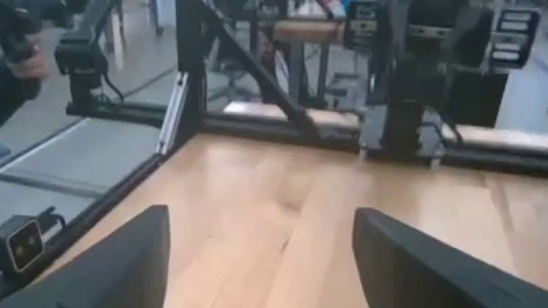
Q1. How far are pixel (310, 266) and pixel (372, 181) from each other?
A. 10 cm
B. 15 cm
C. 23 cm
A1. C.

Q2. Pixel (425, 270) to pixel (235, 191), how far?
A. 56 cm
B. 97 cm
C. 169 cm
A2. A.

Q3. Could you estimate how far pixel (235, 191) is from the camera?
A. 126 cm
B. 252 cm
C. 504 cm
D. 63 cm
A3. D.

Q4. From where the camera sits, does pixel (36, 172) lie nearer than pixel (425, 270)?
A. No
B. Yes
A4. A.

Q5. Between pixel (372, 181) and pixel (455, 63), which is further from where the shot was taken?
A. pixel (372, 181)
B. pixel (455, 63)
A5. A.

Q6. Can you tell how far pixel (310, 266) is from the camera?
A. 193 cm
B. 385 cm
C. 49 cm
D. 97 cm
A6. C.

